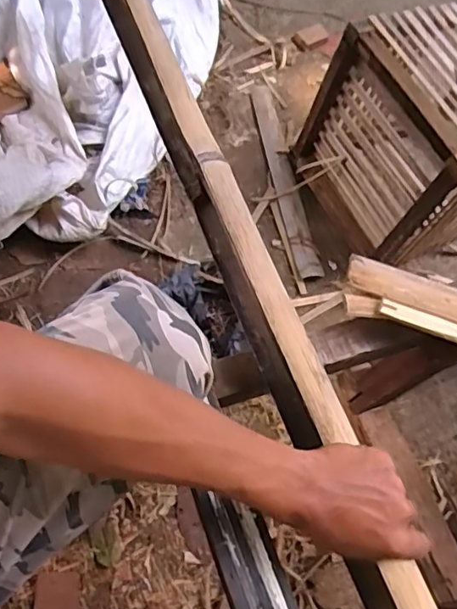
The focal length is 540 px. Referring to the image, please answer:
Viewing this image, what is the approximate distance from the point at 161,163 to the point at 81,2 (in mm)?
367

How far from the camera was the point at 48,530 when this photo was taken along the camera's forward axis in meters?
0.43

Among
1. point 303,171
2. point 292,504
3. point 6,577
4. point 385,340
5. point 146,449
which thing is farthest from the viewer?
point 303,171

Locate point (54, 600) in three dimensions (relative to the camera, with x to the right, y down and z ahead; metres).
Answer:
(-0.249, 0.424, 0.736)

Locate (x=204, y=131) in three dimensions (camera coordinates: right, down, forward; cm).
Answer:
(-2.8, -18.2, 58.4)

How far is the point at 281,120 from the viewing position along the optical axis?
1.20 meters

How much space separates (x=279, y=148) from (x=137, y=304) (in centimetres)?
84.4

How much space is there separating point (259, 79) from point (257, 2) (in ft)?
0.87

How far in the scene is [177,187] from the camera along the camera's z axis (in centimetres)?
111.5

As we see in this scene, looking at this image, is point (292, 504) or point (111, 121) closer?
point (292, 504)

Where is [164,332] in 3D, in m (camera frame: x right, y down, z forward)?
(-0.047, 0.020, 0.389)

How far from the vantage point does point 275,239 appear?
41.50 inches

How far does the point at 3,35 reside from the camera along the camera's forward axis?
3.873 ft

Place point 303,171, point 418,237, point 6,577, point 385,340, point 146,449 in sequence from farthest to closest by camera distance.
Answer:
point 303,171 > point 418,237 > point 385,340 > point 6,577 > point 146,449

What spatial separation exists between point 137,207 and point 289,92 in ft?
1.56

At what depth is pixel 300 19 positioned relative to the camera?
1356mm

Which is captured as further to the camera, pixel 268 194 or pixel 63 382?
pixel 268 194

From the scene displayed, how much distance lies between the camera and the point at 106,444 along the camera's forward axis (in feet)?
0.98

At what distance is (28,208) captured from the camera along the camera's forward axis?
2.783 feet

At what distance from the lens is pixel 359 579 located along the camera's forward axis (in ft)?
1.60

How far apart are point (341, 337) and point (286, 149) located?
2.155 feet

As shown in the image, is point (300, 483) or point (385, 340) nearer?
point (300, 483)

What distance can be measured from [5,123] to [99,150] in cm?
20.1
